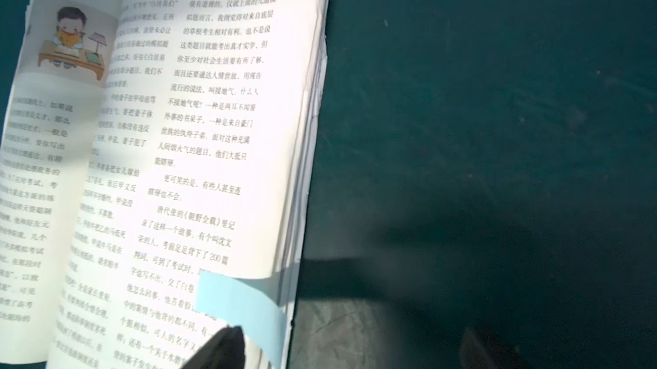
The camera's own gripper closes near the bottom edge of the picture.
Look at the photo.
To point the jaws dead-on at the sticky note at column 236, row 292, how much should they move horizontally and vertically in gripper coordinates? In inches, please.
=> 2.3 inches to the left, 1.1 inches down
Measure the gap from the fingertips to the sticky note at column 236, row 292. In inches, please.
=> 3.3 inches
